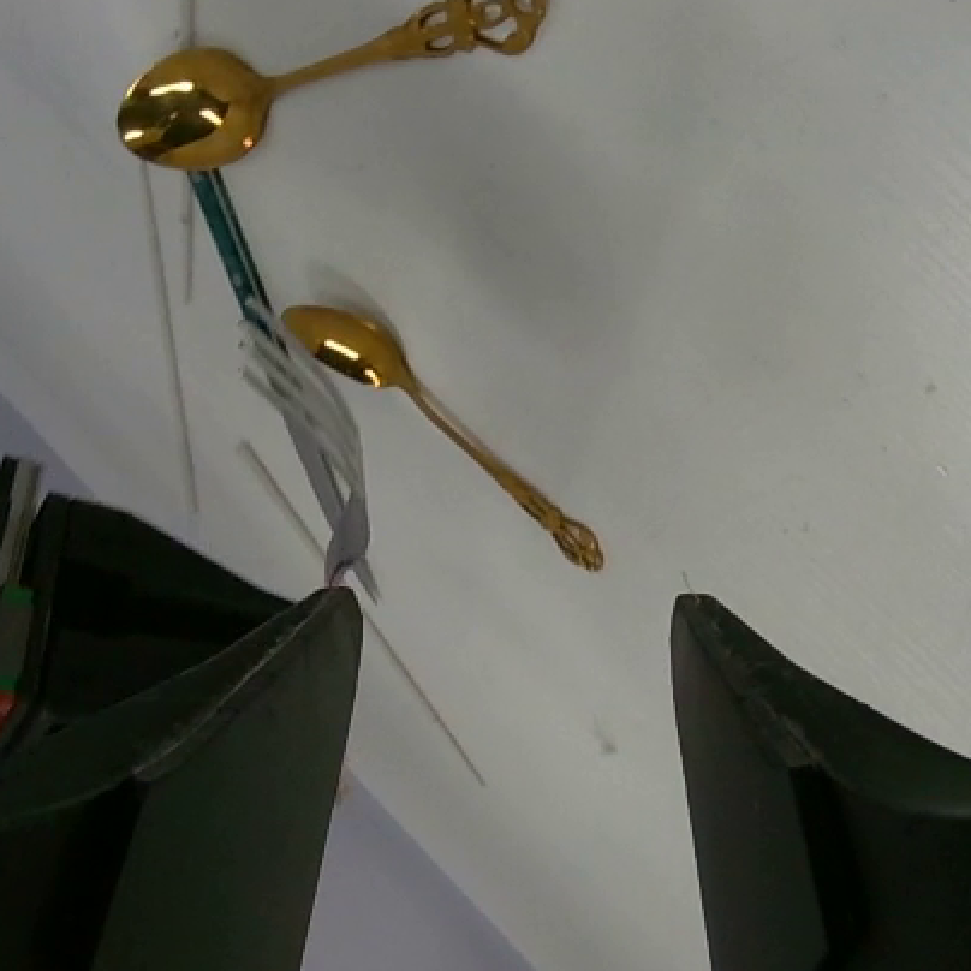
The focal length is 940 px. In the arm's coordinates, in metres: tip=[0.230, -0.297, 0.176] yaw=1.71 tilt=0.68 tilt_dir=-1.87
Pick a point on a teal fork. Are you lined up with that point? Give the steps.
Teal fork: pixel (227, 234)
Where the gripper would land if it went straight down: (877, 297)
Gap right in the picture ≈ -0.278 m
Gap up in the picture ≈ -0.037 m, ignoring height (the point only appears above the landing spot because of the viewpoint)
Picture right, in the arm's axes = (cos(yaw), sin(yaw)) = (cos(1.71), sin(1.71)) = (-0.139, 0.990)
Picture up, in the arm's axes = (-sin(yaw), cos(yaw)) = (-0.990, -0.139)
Move = gap right * picture right + gap up * picture up = -0.278 * (-0.139, 0.990) + (-0.037) * (-0.990, -0.139) = (0.075, -0.270) m
Target = tip + move = (0.230, -0.297) + (0.075, -0.270) = (0.305, -0.567) m
Length of the move = sqrt(0.075^2 + (-0.270)^2) = 0.280 m
Lined up (within 0.02 m)? 0.280 >= 0.02, so no
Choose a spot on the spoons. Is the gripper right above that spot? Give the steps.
Spoons: pixel (195, 102)
Where the gripper would land if it went straight down: (877, 297)
Gap right in the picture ≈ -0.255 m
Gap up in the picture ≈ 0.023 m
Picture right, in the arm's axes = (cos(yaw), sin(yaw)) = (cos(1.71), sin(1.71)) = (-0.139, 0.990)
Picture up, in the arm's axes = (-sin(yaw), cos(yaw)) = (-0.990, -0.139)
Move = gap right * picture right + gap up * picture up = -0.255 * (-0.139, 0.990) + 0.023 * (-0.990, -0.139) = (0.013, -0.256) m
Target = tip + move = (0.230, -0.297) + (0.013, -0.256) = (0.243, -0.553) m
Length of the move = sqrt(0.013^2 + (-0.256)^2) = 0.256 m
Lined up (within 0.02 m)? 0.256 >= 0.02, so no
